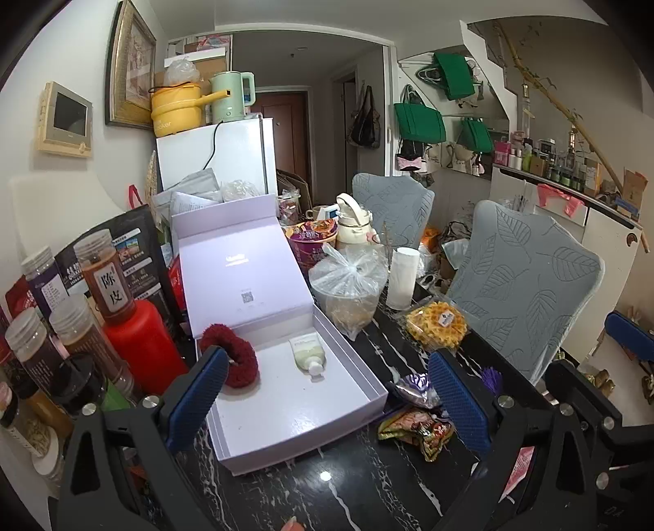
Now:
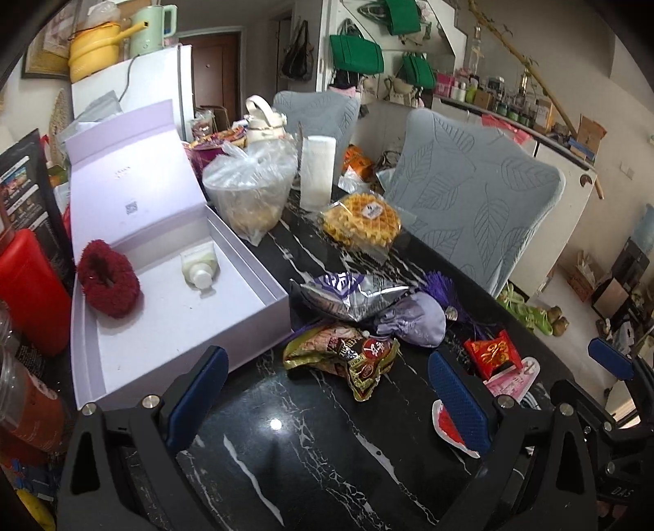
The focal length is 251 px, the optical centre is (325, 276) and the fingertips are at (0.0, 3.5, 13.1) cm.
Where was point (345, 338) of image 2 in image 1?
[423, 422]
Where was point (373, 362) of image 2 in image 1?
[438, 438]
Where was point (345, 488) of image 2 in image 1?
[407, 516]
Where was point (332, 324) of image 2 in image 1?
[412, 409]
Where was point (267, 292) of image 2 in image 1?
[371, 388]
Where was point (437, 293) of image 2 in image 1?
[488, 385]
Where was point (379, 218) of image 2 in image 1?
[450, 325]
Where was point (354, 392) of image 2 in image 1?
[425, 456]
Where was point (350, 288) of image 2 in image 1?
[428, 386]
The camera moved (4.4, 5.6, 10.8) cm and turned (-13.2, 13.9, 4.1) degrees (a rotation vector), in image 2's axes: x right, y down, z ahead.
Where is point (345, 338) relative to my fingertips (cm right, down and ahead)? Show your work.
Match in image 1: (423, 422)
Lens distortion: too large to triangulate
Depth ≈ 19.7 cm
Right of the camera = (x - centre x) × depth / focal length = (345 - 325) × 19.7 / 251 = 1.6 cm
Down from the camera = (y - centre y) × depth / focal length = (338 - 276) × 19.7 / 251 = 4.9 cm
Offset = (right, down, depth) - fingertips = (1.6, 4.9, 19.7) - (0.0, 3.5, 13.1) = (1.6, 1.4, 6.6) cm
Between the fingers? no
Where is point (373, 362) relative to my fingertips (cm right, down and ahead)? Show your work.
Match in image 1: (438, 438)
Lens distortion: too large to triangulate
Depth ≈ 18.1 cm
Right of the camera ≈ 3.6 cm
Down from the camera ≈ 6.5 cm
Offset = (right, down, depth) - fingertips = (3.6, 6.5, 18.1) - (0.0, 3.5, 13.1) = (3.6, 3.0, 5.0) cm
Between the fingers? no
